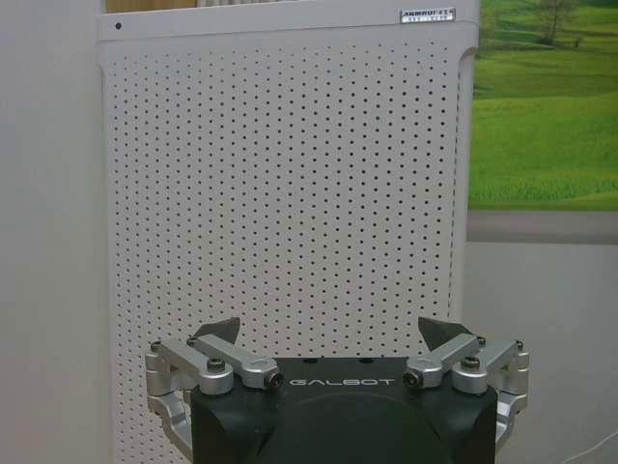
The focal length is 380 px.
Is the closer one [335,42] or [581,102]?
[335,42]

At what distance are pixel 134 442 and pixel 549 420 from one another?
103.1 cm

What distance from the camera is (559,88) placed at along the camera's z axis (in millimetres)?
955

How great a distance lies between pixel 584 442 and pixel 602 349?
10.11 inches

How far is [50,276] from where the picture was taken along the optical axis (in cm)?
67.2

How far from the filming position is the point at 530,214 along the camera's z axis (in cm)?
99.0

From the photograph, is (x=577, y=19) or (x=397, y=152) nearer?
(x=397, y=152)

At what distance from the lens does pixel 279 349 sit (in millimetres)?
565

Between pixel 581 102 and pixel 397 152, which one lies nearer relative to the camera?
pixel 397 152

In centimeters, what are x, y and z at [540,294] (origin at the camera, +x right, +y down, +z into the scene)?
(61.0, 14.7, 100.1)

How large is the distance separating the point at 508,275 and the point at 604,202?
0.29 metres

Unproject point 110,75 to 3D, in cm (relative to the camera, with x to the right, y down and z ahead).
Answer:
(-31.0, -25.3, 58.4)

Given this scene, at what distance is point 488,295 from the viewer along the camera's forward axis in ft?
3.36

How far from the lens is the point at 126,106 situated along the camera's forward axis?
58.1 cm

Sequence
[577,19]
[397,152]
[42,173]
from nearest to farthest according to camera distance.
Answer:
[397,152]
[42,173]
[577,19]

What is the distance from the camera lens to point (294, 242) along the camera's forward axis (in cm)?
54.9

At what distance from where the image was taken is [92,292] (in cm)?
65.8

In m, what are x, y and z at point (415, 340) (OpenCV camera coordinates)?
(0.148, 0.143, 0.531)

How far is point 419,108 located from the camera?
1.664 feet

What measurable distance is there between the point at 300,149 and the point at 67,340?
0.54 m

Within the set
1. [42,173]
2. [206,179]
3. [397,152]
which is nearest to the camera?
[397,152]

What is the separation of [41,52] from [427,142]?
0.66 m

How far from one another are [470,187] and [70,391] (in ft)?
3.28
